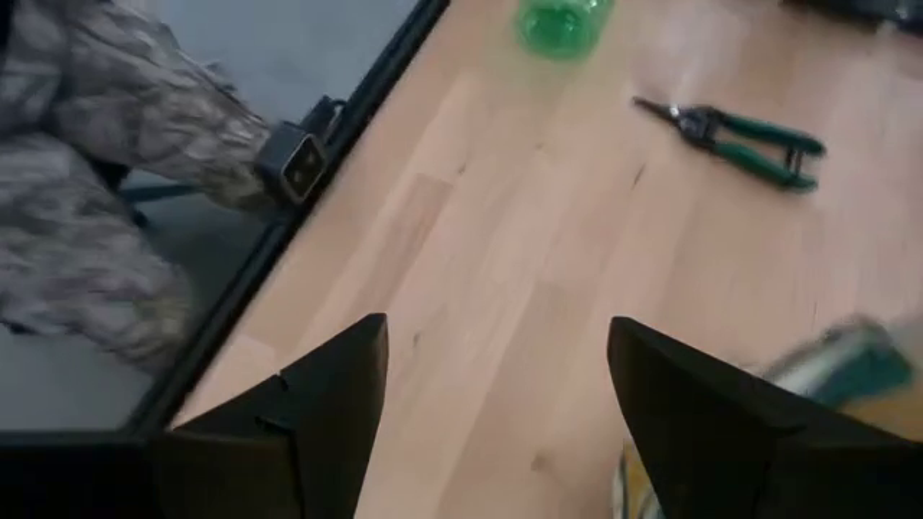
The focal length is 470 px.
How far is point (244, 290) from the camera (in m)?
0.348
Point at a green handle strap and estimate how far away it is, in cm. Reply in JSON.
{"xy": [731, 152], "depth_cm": 40.0}
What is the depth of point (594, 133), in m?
0.416
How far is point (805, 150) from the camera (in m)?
0.405
